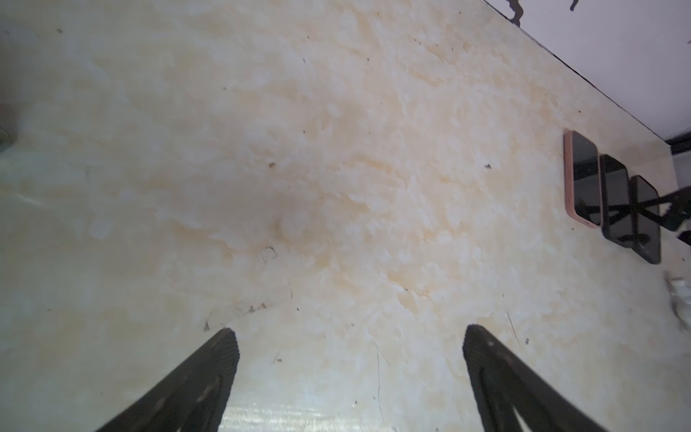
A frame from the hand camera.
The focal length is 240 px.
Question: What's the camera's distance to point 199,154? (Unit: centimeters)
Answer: ~20.7 centimeters

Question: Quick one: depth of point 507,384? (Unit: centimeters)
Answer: ~7.1 centimeters

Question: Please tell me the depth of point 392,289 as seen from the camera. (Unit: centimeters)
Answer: ~24.5 centimeters

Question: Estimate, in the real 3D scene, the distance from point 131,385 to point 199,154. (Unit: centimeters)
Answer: ~16.1 centimeters

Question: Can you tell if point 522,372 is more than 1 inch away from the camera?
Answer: yes

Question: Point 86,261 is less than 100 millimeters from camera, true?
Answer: no

